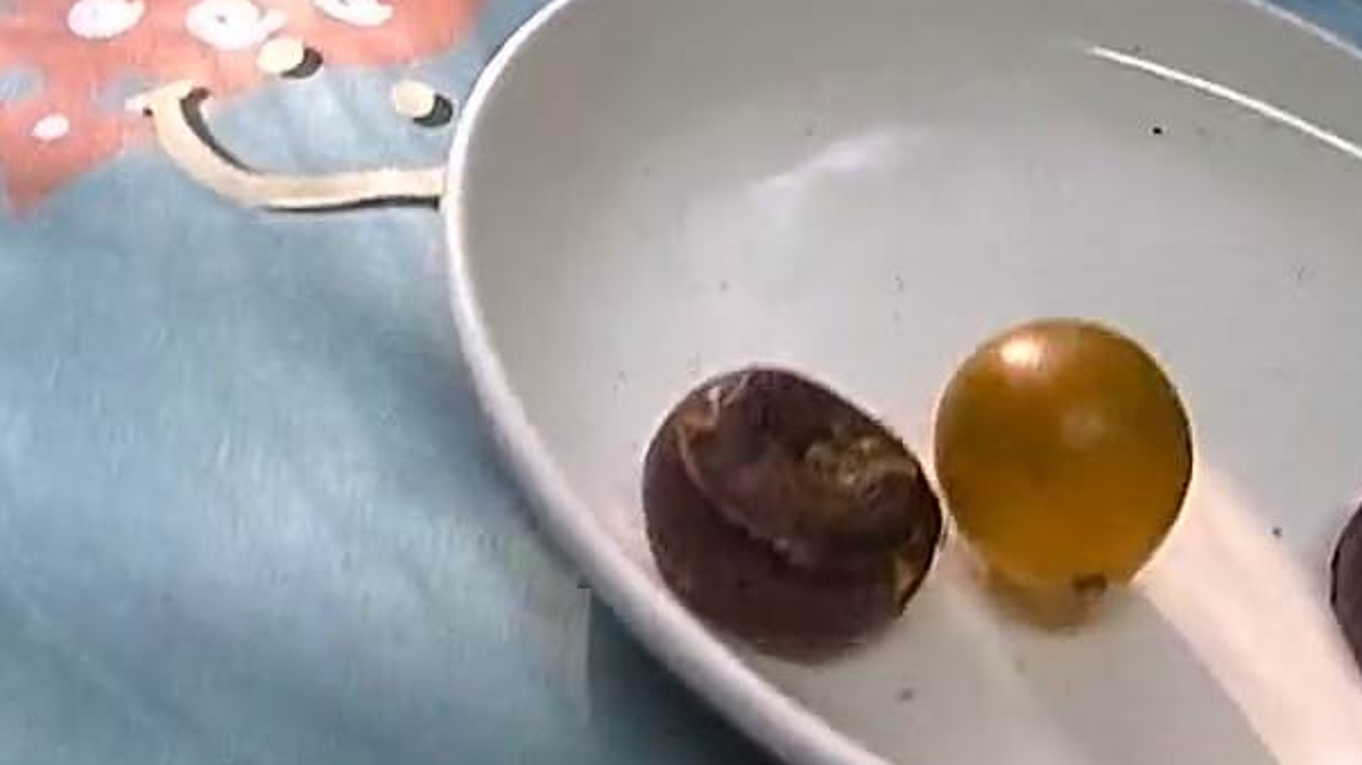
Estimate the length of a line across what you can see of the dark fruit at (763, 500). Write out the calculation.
Physical span ~ 4.1 cm
Opposite edges: (661, 428), (907, 601)
Span in pixels = sqrt((907 - 661)**2 + (601 - 428)**2) = 301 px
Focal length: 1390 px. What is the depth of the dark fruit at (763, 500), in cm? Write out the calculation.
Depth = focal length * physical span / span in pixels = 1390 * 4.1 / 301 = 18.9 cm
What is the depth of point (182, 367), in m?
0.213
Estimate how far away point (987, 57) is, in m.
0.310
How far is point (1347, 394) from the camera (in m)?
0.265
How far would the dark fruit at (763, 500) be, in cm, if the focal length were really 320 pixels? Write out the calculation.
Depth = focal length * physical span / span in pixels = 320 * 4.1 / 301 = 4.4 cm
